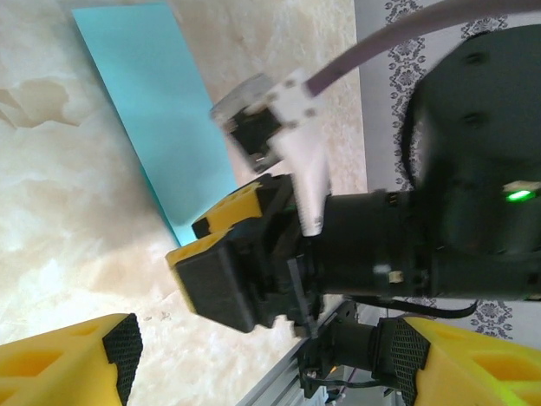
Less than 60 inches between the lens and the spot at (472, 321)?
A. Yes
B. No
Answer: A.
Determine whether the spot at (310, 347) or the spot at (37, 295) is closer to the camera.
A. the spot at (310, 347)
B. the spot at (37, 295)
Answer: B.
So how far away from us is the spot at (428, 335) in this picture?
A. 1.6 inches
B. 3.1 inches
C. 0.9 inches
D. 5.8 inches
Answer: B.
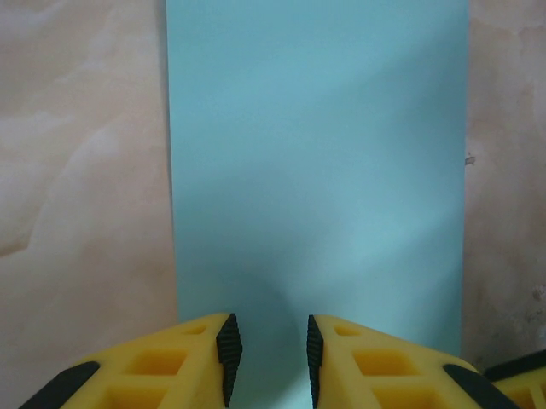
Less than 5 inches between the lens and the spot at (72, 194)?
A. No
B. Yes
Answer: B.
So how far away from us is the spot at (414, 65) in this picture?
A. 3.3 inches
B. 2.3 inches
C. 4.6 inches
Answer: C.
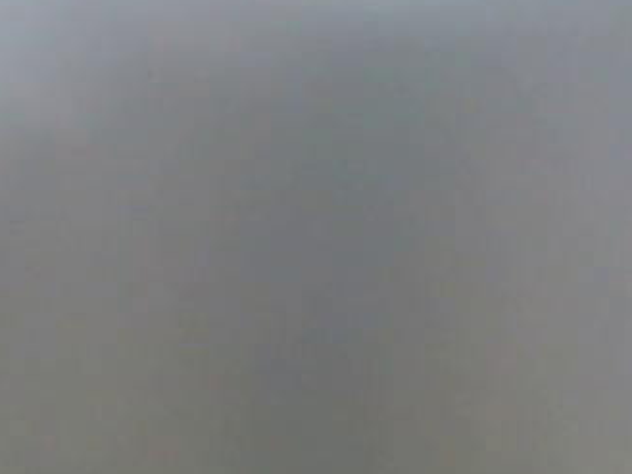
Less than 1 inch between the lens and the spot at (252, 332)?
A. Yes
B. No
Answer: B.
So how far away from us is the spot at (485, 0) in this picture?
A. 3.1 inches
B. 1.4 inches
C. 0.3 inches
D. 0.7 inches
Answer: A.
